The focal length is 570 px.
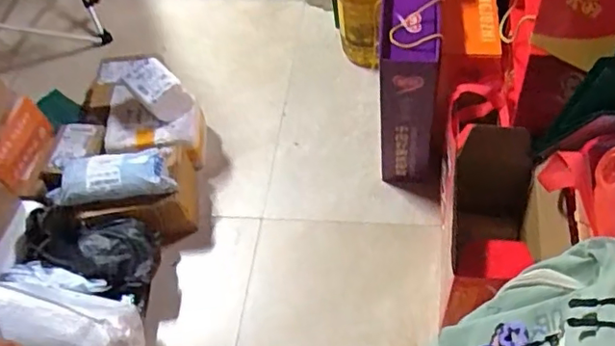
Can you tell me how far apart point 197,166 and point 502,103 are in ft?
2.782

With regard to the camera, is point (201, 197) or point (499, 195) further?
point (201, 197)

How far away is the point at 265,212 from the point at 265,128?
0.282m

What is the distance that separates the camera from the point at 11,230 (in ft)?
4.546

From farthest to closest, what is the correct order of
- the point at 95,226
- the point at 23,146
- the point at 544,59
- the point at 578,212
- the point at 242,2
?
the point at 242,2 > the point at 23,146 > the point at 95,226 > the point at 544,59 > the point at 578,212

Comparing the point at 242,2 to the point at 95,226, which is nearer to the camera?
the point at 95,226

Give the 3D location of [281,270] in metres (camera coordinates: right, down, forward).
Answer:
(-0.055, 0.235, 1.403)

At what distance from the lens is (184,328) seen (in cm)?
141.5

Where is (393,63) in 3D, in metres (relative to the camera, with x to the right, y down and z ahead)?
(0.173, -0.217, 1.114)

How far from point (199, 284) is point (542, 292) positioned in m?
1.062

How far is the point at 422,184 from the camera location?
1461 millimetres

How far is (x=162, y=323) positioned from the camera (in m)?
1.364

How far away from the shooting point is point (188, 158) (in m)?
1.536

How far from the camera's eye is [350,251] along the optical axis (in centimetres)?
140.3

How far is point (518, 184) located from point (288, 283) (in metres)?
0.654

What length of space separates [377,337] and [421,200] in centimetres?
39.1

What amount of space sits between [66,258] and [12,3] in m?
1.320

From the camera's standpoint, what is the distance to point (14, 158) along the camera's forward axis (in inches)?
60.70

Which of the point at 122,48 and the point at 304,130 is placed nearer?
the point at 304,130

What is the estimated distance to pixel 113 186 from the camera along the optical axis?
1.406m

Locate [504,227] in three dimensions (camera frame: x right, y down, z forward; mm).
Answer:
(337, 94, 931)

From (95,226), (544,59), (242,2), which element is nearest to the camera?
(544,59)

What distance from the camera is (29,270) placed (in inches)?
53.83
